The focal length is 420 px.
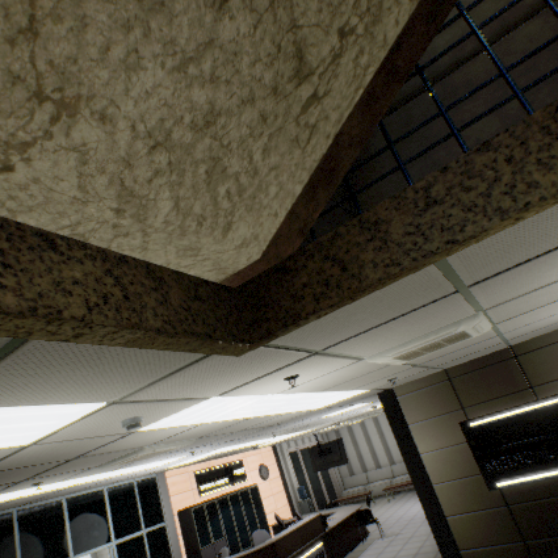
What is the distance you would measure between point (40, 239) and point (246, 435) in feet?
23.8

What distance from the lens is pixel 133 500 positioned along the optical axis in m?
9.81

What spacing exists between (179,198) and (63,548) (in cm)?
975

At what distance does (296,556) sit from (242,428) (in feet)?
14.6

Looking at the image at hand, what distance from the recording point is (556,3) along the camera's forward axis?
198 centimetres

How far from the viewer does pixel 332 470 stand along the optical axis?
19115 millimetres

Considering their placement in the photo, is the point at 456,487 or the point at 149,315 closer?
the point at 149,315

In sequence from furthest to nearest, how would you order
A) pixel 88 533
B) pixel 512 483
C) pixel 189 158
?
pixel 88 533 → pixel 512 483 → pixel 189 158

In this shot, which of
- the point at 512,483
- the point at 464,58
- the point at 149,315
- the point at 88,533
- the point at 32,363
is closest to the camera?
the point at 149,315

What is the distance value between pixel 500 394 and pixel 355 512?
6546 mm

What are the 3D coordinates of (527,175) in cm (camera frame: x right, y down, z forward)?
(83, -34, 155)

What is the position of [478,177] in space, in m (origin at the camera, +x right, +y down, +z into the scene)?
(0.71, -0.35, 1.62)

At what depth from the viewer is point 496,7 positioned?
211 centimetres

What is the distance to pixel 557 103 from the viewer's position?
1.55 metres

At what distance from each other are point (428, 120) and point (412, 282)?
2.45 ft

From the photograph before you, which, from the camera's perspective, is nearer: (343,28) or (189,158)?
(189,158)

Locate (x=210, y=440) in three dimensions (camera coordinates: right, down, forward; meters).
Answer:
(-1.15, 2.69, 6.63)

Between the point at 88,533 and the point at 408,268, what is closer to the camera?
the point at 408,268

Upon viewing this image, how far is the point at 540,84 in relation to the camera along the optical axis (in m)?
1.93

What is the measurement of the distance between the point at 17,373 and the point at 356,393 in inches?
220

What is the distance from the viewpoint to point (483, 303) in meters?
3.20

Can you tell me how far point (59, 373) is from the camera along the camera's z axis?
175 centimetres

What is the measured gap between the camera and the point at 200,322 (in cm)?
169
